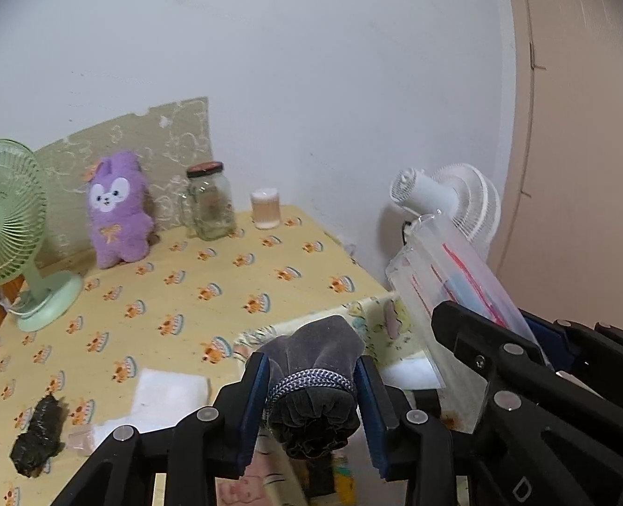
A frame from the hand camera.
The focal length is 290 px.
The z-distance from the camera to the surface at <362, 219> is 801 millimeters.
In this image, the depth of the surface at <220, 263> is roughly 451 millimeters.
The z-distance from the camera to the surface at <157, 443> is 60 millimeters.
